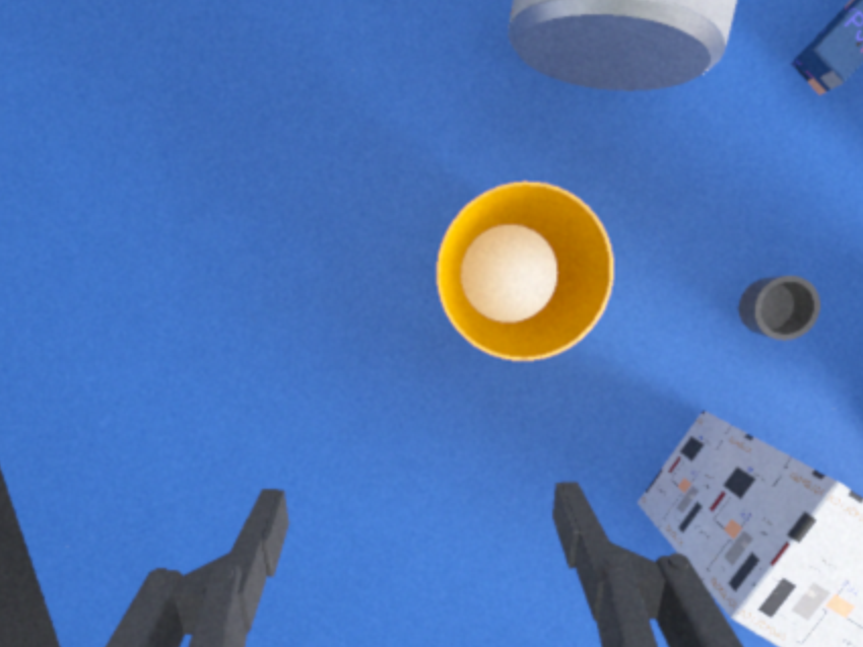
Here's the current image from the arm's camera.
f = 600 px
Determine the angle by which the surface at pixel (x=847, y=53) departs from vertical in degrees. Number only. 90
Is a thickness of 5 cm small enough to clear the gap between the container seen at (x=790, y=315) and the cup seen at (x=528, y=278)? Yep
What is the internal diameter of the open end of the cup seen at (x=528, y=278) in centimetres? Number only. 6
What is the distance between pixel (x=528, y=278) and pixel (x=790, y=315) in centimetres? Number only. 13
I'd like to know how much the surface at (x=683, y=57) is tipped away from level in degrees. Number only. 90
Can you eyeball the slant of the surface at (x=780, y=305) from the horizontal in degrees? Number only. 1
